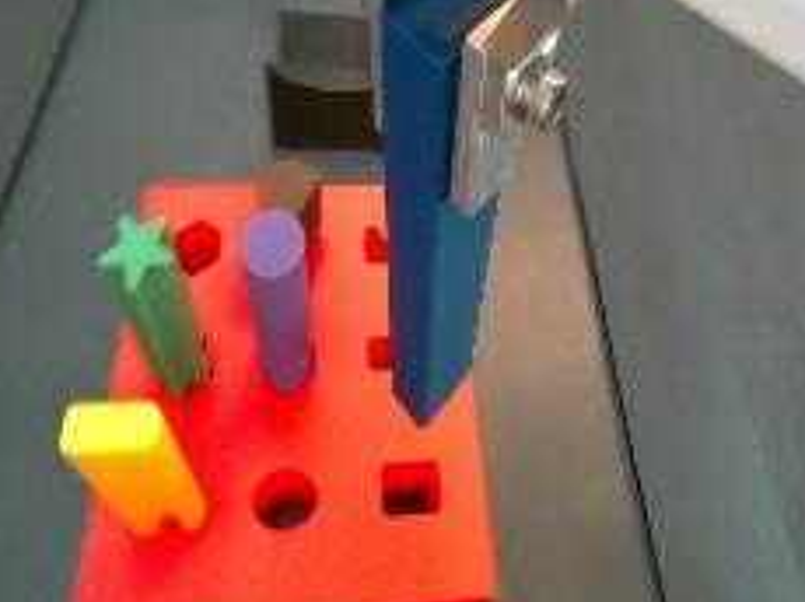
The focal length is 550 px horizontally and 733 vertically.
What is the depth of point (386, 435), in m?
0.344
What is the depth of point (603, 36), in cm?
56.0
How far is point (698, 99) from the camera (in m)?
0.469
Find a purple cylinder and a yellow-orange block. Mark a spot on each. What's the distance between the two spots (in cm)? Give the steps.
Purple cylinder: pixel (274, 246), depth ~ 27.7 cm
Yellow-orange block: pixel (127, 453), depth ~ 22.8 cm
Offset in the image plane ~ 8.3 cm
Depth offset = 27.7 - 22.8 = 4.9 cm
Straight-line distance = sqrt(offset in the image plane**2 + depth offset**2) = sqrt(8.3**2 + 4.9**2) = 9.6 cm
